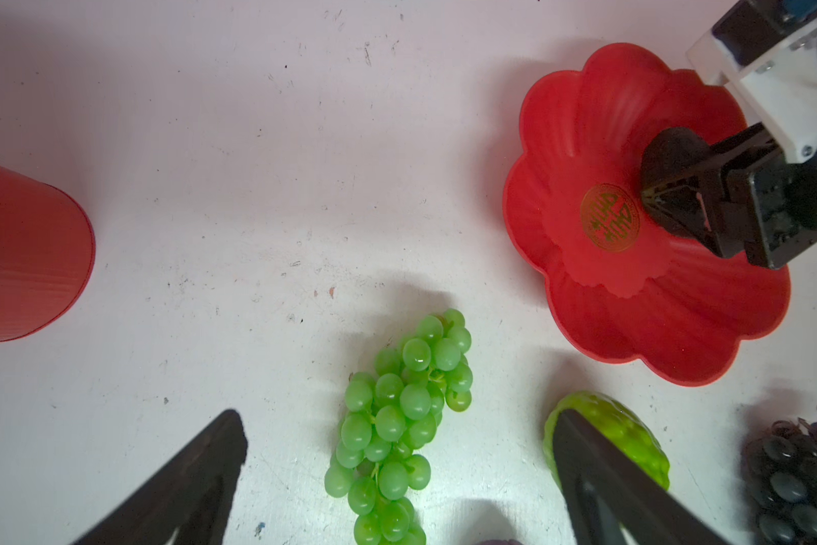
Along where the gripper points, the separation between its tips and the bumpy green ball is 9.5 cm.
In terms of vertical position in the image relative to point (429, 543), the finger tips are further up.
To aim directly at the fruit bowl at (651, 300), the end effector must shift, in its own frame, down.
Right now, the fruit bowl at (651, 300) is 30.6 cm from the gripper tips.
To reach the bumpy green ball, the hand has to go right.
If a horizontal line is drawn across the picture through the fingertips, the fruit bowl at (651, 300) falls above it.
